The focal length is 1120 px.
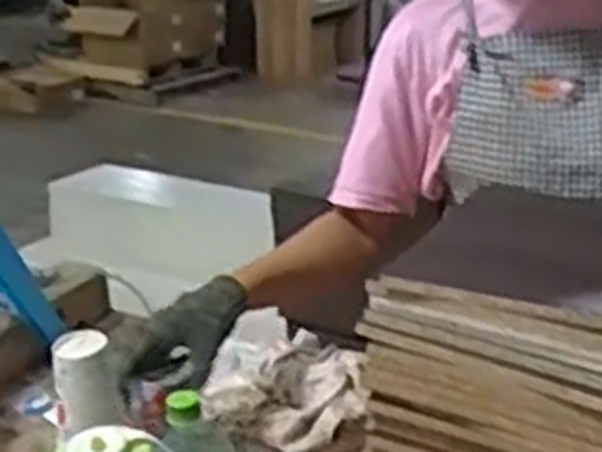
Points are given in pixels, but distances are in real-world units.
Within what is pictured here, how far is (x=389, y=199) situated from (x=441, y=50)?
0.198 meters

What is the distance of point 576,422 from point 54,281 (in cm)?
84.8

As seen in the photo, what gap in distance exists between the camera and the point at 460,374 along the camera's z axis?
107.3cm

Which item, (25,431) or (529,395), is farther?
(25,431)

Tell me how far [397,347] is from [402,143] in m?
0.355

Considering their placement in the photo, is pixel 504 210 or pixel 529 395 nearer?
pixel 529 395

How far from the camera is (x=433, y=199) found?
1394 mm

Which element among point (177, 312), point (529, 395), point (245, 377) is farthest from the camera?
point (245, 377)

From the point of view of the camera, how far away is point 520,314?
1.015 metres

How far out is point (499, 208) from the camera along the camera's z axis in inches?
50.55

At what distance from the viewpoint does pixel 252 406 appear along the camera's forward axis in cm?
136.2

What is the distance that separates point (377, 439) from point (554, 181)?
0.371 metres

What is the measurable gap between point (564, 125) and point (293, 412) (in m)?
0.454

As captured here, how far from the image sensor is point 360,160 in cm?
138.8

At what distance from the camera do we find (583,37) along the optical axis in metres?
1.295

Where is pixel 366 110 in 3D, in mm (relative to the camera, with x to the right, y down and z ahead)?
(80, -140, 1371)

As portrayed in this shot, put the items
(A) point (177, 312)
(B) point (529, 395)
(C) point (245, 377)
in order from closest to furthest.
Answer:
(B) point (529, 395), (A) point (177, 312), (C) point (245, 377)

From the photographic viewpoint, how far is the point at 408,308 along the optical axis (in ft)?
3.537

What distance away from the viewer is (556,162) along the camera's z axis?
1.274 metres

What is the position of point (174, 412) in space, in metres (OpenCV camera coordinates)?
(-0.113, 0.167, 1.006)

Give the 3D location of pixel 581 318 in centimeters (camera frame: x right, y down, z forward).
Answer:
(24.7, 8.1, 97.6)

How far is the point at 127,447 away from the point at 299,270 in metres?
0.582
